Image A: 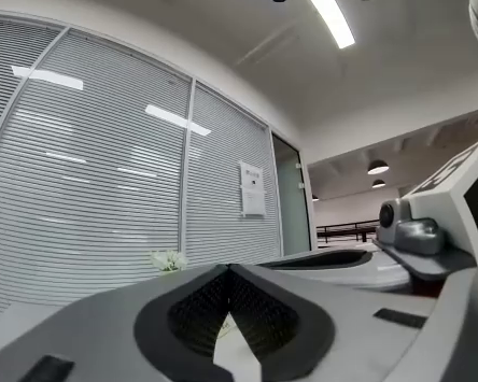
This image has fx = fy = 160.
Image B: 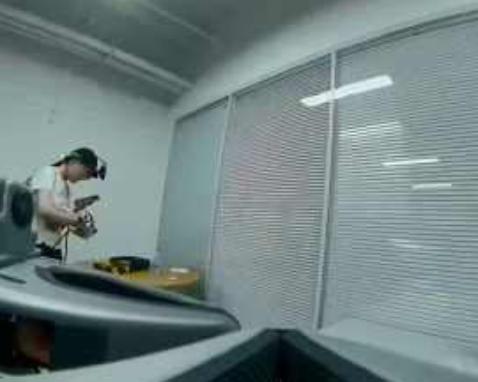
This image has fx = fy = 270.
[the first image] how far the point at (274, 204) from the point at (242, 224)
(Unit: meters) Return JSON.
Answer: {"estimate_m": 0.54}
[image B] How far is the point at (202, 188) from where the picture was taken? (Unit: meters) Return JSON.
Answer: {"estimate_m": 2.54}
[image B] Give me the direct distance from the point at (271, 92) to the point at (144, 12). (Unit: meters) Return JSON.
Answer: {"estimate_m": 2.12}
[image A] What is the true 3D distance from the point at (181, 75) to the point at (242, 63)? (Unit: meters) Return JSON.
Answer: {"estimate_m": 1.14}
